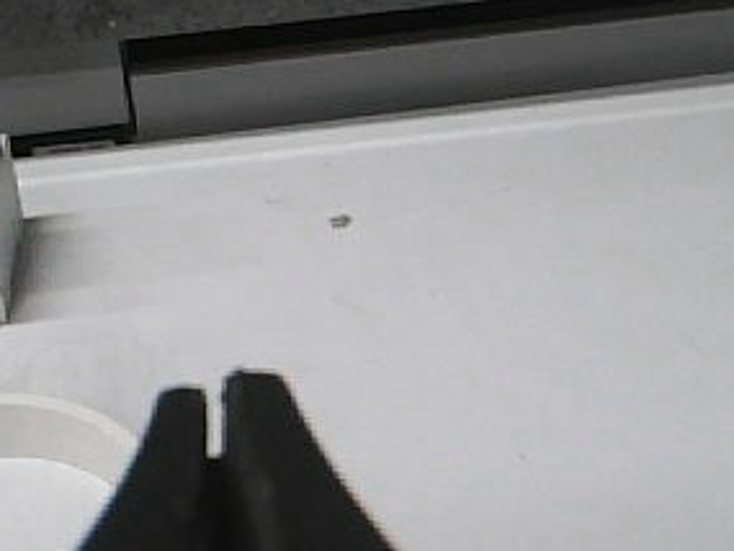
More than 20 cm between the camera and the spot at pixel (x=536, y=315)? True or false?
True
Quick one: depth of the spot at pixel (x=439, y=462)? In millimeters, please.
395 mm
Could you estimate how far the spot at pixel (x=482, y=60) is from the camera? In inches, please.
23.3 in
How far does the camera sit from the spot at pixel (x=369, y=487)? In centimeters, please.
38.6 cm
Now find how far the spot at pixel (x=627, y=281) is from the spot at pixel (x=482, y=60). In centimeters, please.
16.2 cm
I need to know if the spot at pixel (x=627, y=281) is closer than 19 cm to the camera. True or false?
False
